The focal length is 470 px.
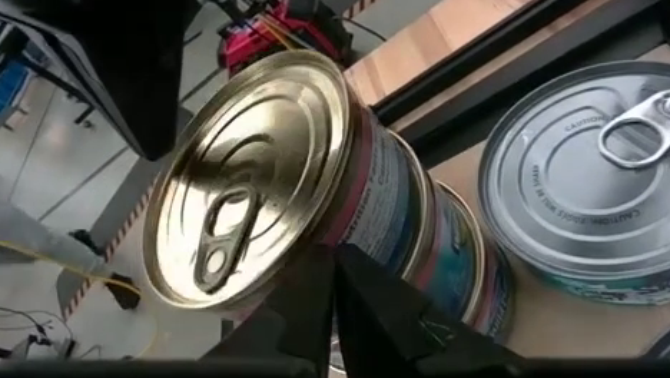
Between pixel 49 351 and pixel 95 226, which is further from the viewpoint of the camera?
pixel 95 226

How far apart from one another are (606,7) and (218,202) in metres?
0.38

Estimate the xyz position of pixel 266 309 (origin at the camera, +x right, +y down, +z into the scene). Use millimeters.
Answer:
(-11, 19, 71)

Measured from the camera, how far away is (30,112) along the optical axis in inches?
157.52

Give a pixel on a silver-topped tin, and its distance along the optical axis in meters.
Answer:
(637, 178), 0.158 meters

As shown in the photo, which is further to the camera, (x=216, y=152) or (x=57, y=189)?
(x=57, y=189)

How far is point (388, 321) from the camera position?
0.07m

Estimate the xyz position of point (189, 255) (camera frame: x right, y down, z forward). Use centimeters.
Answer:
(-4.2, 1.9, 13.0)

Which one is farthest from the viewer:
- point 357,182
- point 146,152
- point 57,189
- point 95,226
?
point 57,189

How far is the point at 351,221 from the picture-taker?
0.12 meters

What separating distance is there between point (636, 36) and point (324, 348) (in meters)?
0.41

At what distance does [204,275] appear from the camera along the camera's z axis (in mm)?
123

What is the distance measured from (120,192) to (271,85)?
300.1cm

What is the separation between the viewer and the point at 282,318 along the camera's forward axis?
6.8 centimetres

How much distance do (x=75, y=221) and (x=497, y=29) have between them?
331.7 centimetres

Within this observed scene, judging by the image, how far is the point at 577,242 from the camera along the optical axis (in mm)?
165

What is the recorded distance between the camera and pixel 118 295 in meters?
2.29

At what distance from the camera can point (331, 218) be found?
0.11m
